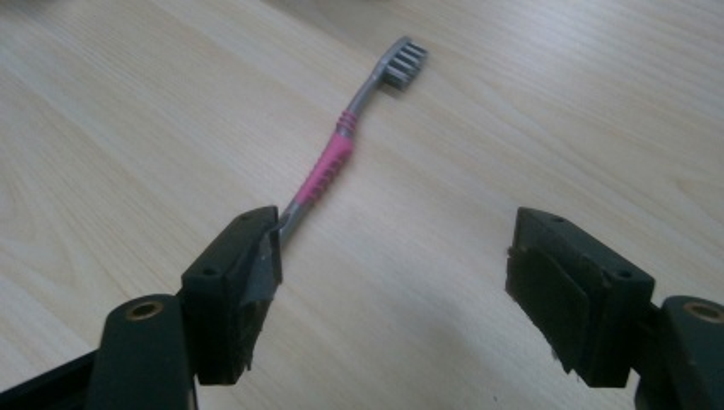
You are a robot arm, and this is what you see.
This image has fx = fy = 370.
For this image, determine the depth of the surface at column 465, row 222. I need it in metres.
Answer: roughly 0.158 m
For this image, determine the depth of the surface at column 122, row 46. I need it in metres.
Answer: roughly 0.206 m
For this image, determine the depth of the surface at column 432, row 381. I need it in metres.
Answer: roughly 0.135 m
